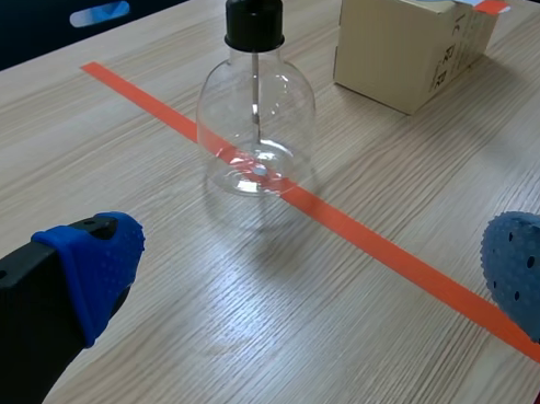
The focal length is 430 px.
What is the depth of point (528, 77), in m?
0.474
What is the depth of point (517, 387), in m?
0.246
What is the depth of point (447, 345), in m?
0.264
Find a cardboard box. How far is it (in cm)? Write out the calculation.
Pixel: (403, 46)
Edge pixels: (335, 81), (444, 0)
Size in the image = √((444 - 335)² + (81 - 0)²) = 136 px
Actual size ≈ 13.1 cm
Depth = focal length × actual size / size in the image = 430 × 13.1 / 136 = 41.4 cm
